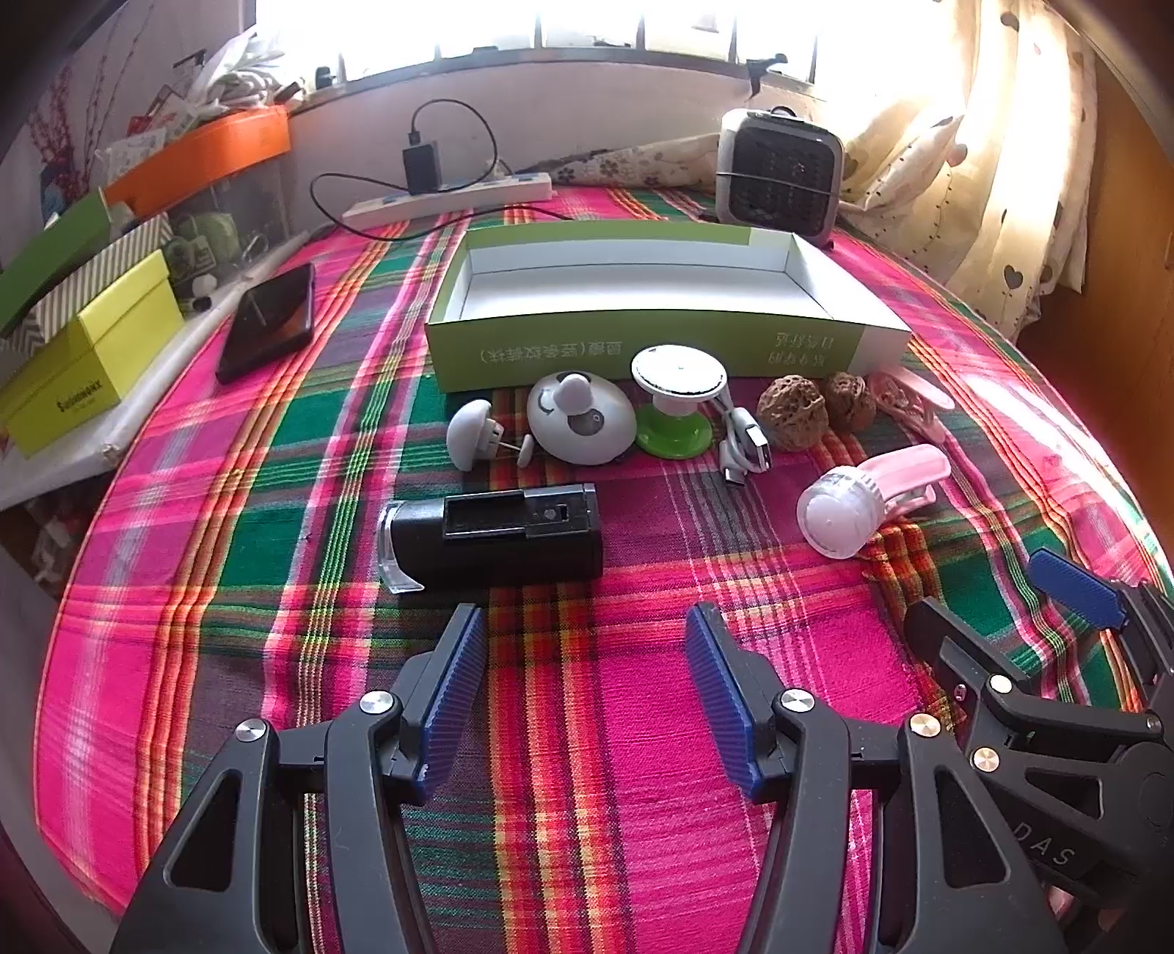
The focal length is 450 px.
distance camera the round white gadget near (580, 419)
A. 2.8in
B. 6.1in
B
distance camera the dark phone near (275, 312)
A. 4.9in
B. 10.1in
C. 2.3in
B
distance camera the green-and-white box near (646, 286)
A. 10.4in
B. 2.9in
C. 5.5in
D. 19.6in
A
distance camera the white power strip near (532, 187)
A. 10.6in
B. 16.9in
B
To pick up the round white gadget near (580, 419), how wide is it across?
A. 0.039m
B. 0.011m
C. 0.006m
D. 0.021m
A
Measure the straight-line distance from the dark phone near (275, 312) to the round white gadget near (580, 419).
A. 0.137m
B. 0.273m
B
